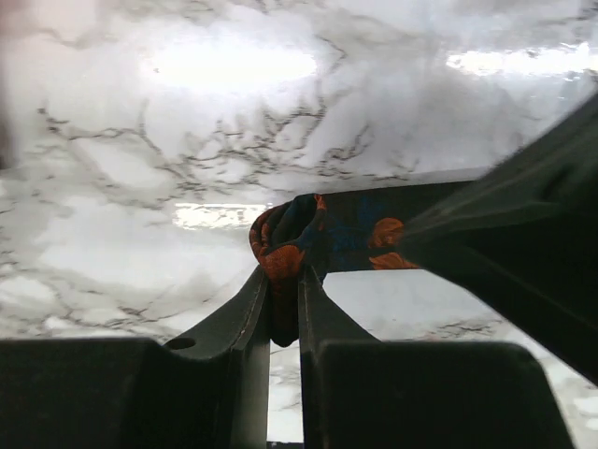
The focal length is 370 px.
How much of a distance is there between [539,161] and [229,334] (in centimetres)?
8.1

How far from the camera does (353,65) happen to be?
177 millimetres

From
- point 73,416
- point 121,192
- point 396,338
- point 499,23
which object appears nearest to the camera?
point 73,416

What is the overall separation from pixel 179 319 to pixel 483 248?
7.28 inches

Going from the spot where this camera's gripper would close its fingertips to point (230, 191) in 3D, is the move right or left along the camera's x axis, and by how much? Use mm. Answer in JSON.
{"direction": "left", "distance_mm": 32}

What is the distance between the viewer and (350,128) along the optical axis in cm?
18.6

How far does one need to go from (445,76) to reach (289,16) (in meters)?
0.080

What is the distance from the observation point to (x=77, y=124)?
0.629 ft

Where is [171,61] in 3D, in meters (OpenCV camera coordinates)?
(-0.064, -0.083, 0.179)

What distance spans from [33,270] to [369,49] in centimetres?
23.1

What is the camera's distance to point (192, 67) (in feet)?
0.591

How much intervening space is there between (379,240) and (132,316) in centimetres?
16.0

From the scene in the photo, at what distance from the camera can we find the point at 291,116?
7.31 inches

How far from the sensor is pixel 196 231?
20.8 cm

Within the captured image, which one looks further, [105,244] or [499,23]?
[105,244]

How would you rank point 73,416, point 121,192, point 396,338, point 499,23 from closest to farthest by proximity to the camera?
point 73,416, point 499,23, point 121,192, point 396,338

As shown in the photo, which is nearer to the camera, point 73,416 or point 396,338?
point 73,416

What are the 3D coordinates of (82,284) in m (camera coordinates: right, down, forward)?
(-0.134, 0.034, 0.223)

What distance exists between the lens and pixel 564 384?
232mm

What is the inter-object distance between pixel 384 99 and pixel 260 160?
70mm

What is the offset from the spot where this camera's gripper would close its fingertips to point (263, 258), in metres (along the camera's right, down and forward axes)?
(-0.006, -0.009, -0.026)

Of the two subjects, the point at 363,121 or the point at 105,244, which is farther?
the point at 105,244

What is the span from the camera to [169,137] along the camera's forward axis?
0.192 metres

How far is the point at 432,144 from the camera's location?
0.187m

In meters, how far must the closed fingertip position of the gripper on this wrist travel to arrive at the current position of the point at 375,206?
0.069

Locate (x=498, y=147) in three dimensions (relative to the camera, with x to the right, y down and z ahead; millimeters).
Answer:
(101, -42, 186)

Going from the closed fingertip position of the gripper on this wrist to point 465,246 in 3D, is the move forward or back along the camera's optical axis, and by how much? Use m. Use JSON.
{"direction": "back", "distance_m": 0.039}
